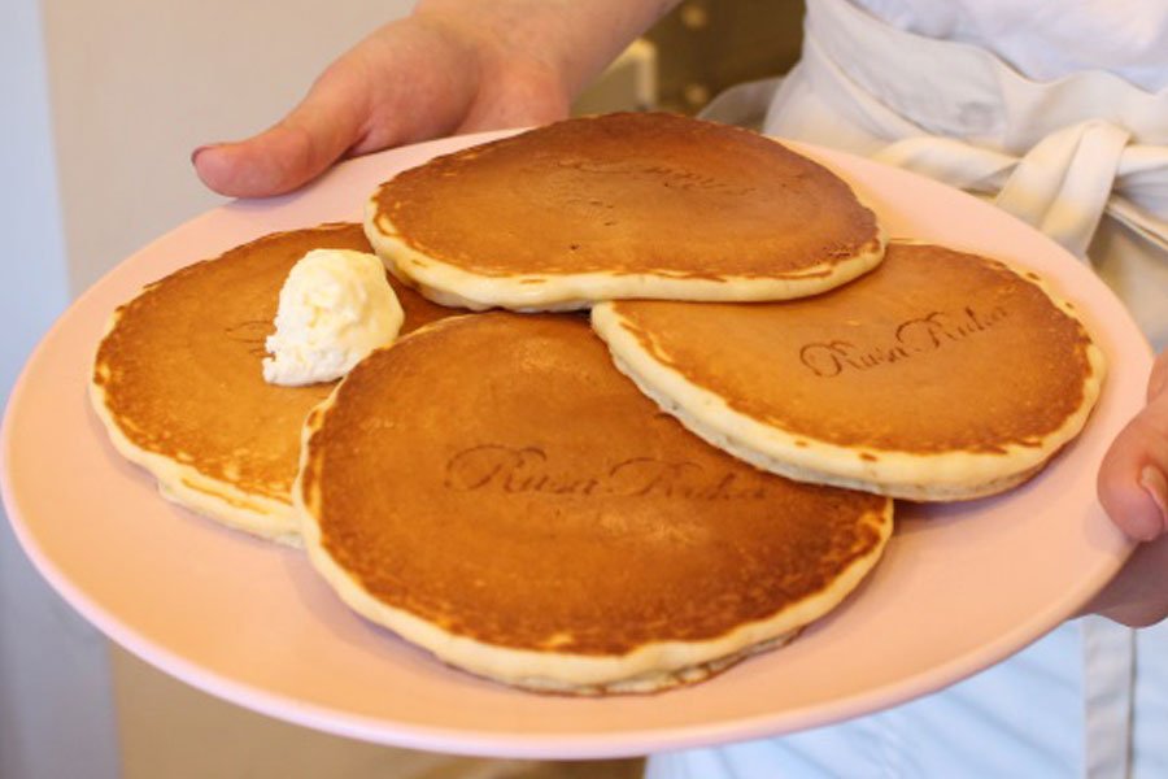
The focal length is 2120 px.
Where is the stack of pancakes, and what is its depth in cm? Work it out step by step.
Position in the image: (591, 449)
Endpoints: (108, 426), (1097, 371)
Apparent size = √((1097 - 108)² + (426 - 371)²) = 991 px
Real size ≈ 23.0 cm
Depth = focal length · real size / apparent size = 2120 · 23.0 / 991 = 49.2 cm
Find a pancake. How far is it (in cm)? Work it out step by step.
Position in the image: (558, 514)
Endpoints: (304, 447), (844, 592)
Apparent size = √((844 - 304)² + (592 - 447)²) = 559 px
Real size ≈ 12.2 cm
Depth = focal length · real size / apparent size = 2120 · 12.2 / 559 = 46.3 cm
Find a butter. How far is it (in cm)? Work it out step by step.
Position in the image: (330, 317)
Endpoints: (271, 383), (379, 260)
Apparent size = √((379 - 271)² + (383 - 260)²) = 164 px
Real size ≈ 4.0 cm
Depth = focal length · real size / apparent size = 2120 · 4.0 / 164 = 51.7 cm
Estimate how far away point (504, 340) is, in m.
0.506
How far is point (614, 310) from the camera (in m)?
0.507
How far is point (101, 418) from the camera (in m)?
0.508
